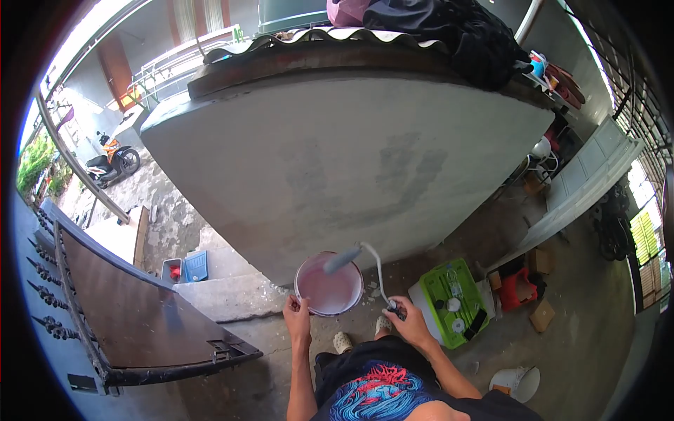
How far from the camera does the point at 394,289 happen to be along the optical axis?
1.496m

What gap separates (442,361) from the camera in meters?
0.371

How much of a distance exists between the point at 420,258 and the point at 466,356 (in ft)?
3.104

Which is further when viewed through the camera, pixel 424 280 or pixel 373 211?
pixel 424 280

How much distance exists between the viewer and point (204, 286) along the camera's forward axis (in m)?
1.281

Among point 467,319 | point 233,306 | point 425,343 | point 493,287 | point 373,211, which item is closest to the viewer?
point 425,343

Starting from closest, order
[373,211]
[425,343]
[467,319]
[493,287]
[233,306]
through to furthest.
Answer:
[425,343], [373,211], [467,319], [233,306], [493,287]

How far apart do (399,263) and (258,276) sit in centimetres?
105.0

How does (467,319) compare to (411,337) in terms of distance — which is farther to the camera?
(467,319)

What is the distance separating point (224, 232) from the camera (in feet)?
2.026

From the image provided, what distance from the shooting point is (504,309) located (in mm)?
1335

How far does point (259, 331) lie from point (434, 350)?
1.321 metres

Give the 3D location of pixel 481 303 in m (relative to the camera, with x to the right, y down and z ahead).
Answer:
(0.875, 0.595, 1.140)

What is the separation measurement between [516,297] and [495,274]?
0.287 metres

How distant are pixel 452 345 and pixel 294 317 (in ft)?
3.462

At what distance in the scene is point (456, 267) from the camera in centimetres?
124.9

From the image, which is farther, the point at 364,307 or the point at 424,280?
the point at 364,307

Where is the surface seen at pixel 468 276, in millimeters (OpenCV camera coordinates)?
(796, 417, 1229)

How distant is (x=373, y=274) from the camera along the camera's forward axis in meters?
1.539

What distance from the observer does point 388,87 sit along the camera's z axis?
1.111 ft

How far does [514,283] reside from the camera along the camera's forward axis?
1271 mm

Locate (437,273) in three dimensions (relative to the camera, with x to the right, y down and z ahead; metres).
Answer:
(0.565, 0.377, 1.249)

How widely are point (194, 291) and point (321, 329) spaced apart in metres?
0.998
